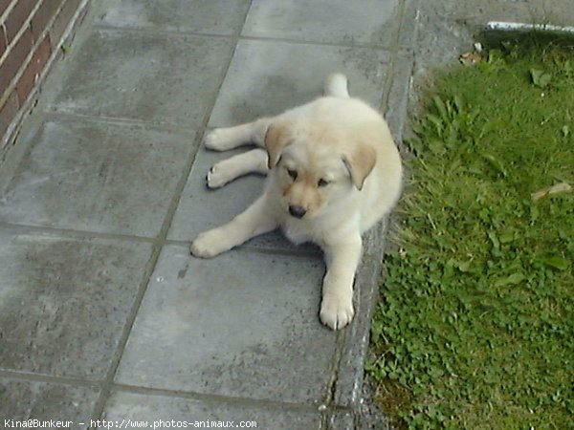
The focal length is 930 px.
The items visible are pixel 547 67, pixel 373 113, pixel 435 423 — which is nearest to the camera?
pixel 435 423

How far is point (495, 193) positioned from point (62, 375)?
205 cm

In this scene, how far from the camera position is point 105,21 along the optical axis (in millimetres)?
4930

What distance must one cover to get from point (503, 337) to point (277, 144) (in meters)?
1.15

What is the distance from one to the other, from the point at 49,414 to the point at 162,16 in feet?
8.21

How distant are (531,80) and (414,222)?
1.31m

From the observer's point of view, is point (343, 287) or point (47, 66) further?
point (47, 66)

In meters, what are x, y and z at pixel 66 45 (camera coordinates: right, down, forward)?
(-1.11, -0.86, 4.71)

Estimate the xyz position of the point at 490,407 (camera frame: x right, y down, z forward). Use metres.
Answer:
(0.73, 0.69, 3.34)

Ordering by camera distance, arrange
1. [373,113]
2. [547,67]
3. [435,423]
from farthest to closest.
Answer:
1. [547,67]
2. [373,113]
3. [435,423]

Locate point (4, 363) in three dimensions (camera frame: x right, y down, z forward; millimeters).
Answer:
(-1004, 528, 3316)

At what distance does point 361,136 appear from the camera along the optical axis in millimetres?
3521

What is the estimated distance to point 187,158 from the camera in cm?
415

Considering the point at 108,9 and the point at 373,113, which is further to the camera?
the point at 108,9

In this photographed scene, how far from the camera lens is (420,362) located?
346 cm

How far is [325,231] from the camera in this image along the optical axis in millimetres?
3664

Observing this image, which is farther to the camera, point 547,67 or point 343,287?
point 547,67

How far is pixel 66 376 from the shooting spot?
329cm

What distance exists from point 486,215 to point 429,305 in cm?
60

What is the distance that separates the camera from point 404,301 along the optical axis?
367 cm

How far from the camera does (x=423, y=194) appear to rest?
162 inches

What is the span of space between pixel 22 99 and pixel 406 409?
227cm

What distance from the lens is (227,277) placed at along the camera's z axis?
12.0 feet
